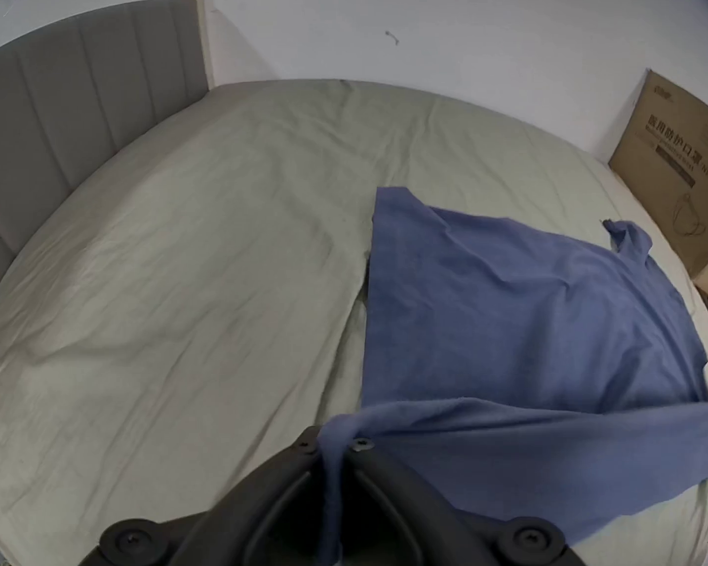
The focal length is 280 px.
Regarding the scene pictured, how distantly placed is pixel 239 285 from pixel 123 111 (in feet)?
1.93

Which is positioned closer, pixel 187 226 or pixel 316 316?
pixel 316 316

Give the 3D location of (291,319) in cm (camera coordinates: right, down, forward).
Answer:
(-4.6, 2.6, 20.0)

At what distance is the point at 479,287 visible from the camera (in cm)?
23.1

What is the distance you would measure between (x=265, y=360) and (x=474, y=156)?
1.498ft

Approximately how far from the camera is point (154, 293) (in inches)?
8.01

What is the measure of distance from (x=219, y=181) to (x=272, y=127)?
19.0 centimetres

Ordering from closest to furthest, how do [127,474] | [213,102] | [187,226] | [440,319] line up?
[127,474], [440,319], [187,226], [213,102]

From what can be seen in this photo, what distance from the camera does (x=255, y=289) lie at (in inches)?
8.45

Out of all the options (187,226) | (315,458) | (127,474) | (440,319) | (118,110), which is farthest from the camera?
(118,110)

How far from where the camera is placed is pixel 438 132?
1.574ft

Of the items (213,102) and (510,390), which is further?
(213,102)

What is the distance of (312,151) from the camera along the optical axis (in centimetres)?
37.3

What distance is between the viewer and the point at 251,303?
206mm

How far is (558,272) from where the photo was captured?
25.0 cm

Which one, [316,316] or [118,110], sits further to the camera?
[118,110]

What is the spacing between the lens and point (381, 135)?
43.5 cm

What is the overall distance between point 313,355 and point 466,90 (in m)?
0.95

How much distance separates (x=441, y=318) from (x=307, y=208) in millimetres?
173

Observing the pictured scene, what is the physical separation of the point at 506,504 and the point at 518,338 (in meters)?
0.12

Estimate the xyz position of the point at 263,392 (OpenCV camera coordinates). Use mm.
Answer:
(-57, 69, 164)

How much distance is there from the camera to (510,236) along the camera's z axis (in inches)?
10.79

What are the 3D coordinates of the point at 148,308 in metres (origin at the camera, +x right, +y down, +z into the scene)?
(-0.172, 0.017, 0.193)
